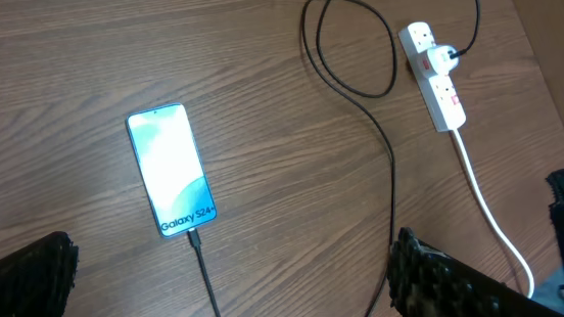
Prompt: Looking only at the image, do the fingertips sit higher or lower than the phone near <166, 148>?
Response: lower

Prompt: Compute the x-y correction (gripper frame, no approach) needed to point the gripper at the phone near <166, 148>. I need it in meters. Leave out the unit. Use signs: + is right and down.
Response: (-0.091, 0.130)

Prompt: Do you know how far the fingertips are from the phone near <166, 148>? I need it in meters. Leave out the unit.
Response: 0.337

